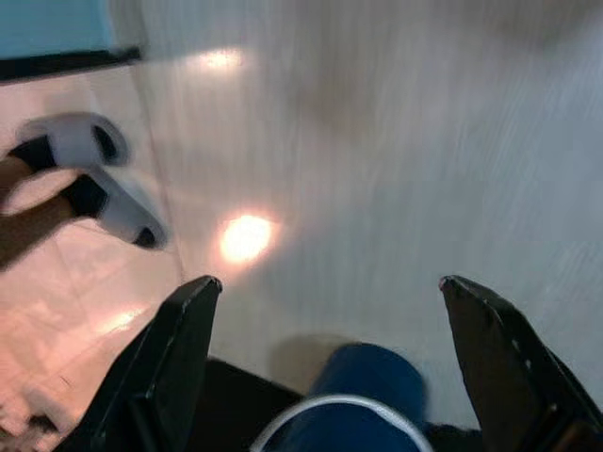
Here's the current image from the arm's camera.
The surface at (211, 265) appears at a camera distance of 79.0 centimetres.
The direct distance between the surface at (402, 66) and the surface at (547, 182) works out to 23.0 centimetres.
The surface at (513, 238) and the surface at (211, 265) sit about 55.3 centimetres from each other.
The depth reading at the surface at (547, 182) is 47.0 centimetres.
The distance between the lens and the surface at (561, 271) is 51.1 centimetres.
